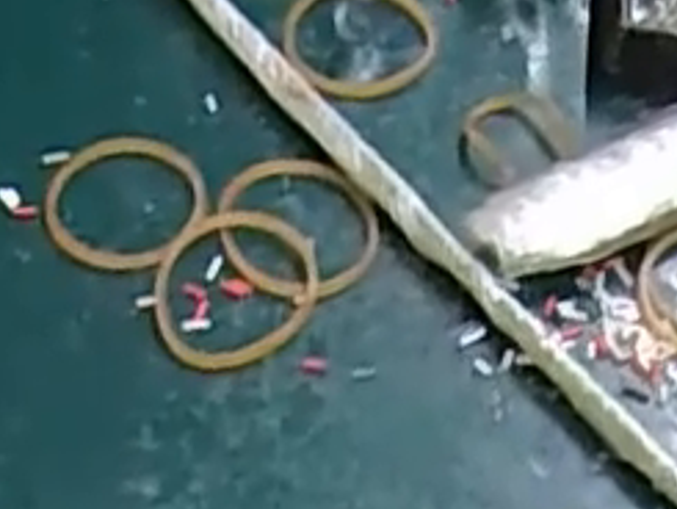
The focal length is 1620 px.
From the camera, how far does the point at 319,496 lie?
26.6 cm

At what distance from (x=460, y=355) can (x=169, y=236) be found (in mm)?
57

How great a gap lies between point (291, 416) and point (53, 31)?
95 millimetres

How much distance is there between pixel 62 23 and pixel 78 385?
8.0cm

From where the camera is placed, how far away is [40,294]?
28.6 cm

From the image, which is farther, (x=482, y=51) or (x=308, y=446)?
(x=482, y=51)

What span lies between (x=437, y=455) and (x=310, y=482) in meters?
0.022

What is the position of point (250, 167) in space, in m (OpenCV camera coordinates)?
(-0.016, -0.016, 0.299)

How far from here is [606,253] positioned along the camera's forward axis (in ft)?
0.934

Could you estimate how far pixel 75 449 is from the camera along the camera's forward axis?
270mm

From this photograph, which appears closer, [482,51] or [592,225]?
[592,225]

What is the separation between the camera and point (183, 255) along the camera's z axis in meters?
0.287

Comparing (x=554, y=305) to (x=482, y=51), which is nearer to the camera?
(x=554, y=305)

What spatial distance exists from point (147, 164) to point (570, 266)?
0.264 feet

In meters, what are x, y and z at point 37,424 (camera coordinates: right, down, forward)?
(-0.050, 0.028, 0.273)

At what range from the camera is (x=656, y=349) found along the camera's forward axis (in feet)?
0.918

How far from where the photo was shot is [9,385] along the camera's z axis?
0.277m

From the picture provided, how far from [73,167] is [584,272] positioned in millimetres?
96

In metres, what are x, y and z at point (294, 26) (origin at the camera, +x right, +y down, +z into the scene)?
(-0.009, -0.045, 0.318)

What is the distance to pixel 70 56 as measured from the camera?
31.1 centimetres

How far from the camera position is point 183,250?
288 millimetres
